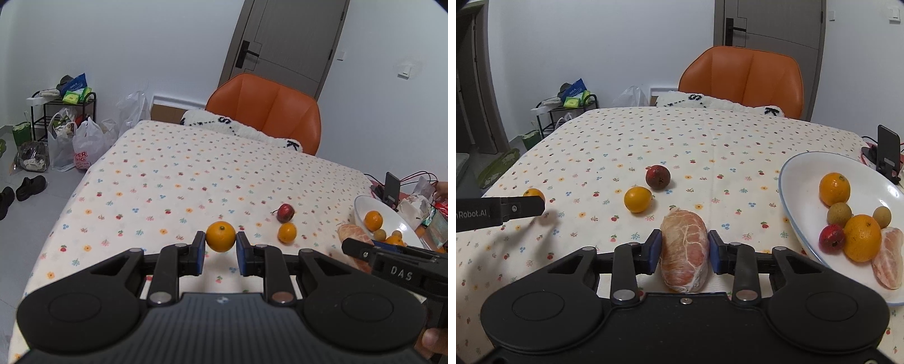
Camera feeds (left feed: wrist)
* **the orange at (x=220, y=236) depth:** 6.0 inches
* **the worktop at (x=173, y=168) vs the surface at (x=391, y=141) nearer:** the worktop at (x=173, y=168)
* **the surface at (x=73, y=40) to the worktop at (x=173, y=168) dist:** 73.7 inches
